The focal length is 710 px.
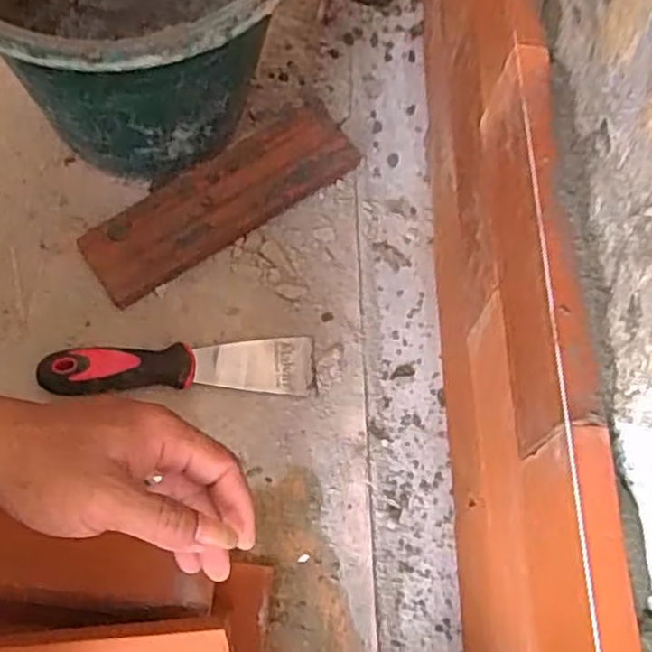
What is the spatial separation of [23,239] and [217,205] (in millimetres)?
160

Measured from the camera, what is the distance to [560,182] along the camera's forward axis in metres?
0.40

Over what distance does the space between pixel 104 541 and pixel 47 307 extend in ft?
0.70

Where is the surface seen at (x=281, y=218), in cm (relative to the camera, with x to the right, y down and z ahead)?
(-4.1, -8.2, 58.9)

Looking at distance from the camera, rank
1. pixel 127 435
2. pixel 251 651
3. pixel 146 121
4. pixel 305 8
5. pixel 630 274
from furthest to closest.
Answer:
pixel 305 8
pixel 146 121
pixel 251 651
pixel 630 274
pixel 127 435

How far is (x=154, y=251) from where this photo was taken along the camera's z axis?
1.792 ft

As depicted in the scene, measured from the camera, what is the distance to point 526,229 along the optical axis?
0.41 metres

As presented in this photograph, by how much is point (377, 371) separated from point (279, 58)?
31.8cm

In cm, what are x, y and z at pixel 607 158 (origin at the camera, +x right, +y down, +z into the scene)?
(12.8, -7.5, 37.2)

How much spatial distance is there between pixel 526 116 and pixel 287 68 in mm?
311

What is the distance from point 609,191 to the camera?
1.203 feet

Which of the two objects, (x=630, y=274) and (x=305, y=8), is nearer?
(x=630, y=274)

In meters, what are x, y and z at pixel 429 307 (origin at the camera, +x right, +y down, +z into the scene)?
(0.076, -0.010, 0.580)

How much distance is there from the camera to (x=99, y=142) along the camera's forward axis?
54.4 cm

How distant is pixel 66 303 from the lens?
53.5 cm

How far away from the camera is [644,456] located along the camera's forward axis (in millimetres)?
325

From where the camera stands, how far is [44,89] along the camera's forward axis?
503 millimetres

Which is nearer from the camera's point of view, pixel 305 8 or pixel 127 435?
pixel 127 435

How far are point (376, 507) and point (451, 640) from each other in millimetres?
99

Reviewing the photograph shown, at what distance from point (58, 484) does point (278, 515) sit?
0.23m

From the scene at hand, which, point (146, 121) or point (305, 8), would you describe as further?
point (305, 8)

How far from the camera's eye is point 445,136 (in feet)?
1.97

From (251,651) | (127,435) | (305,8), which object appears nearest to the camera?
(127,435)
